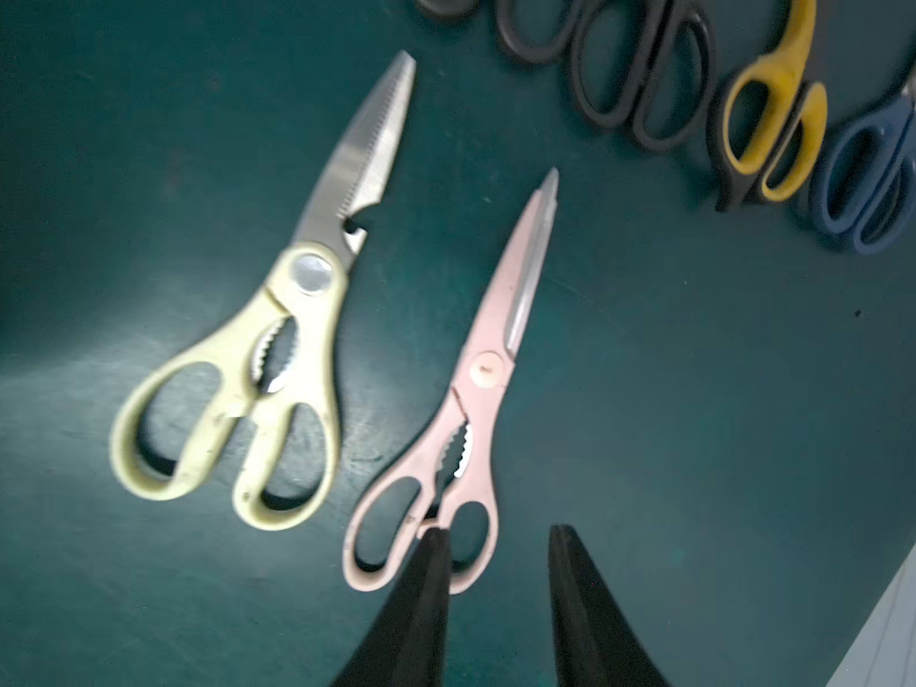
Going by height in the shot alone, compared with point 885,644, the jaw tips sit higher.
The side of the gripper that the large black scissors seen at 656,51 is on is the right.
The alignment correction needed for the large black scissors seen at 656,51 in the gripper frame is 74 mm to the right and 118 mm up.
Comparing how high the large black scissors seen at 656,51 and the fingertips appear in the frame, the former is higher.
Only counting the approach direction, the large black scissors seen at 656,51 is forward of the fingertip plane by 137 mm.
